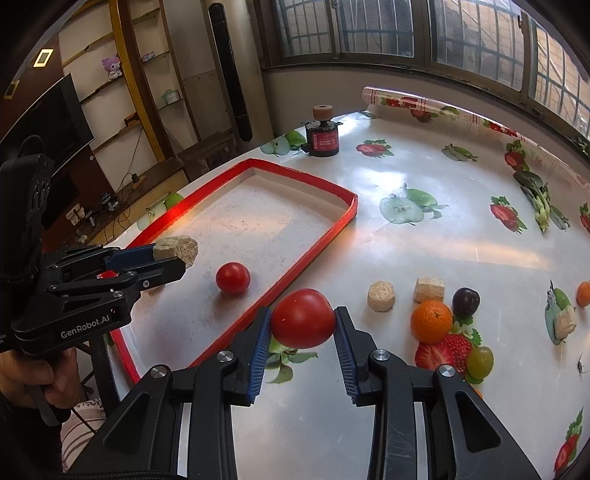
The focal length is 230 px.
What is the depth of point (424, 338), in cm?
15.2
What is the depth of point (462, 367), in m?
0.139
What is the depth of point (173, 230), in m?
0.291
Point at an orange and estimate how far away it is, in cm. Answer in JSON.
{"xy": [431, 322], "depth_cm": 14.7}
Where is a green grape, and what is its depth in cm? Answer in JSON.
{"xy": [480, 359], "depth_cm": 12.4}
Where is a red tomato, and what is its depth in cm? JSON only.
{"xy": [304, 319], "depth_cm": 10.1}
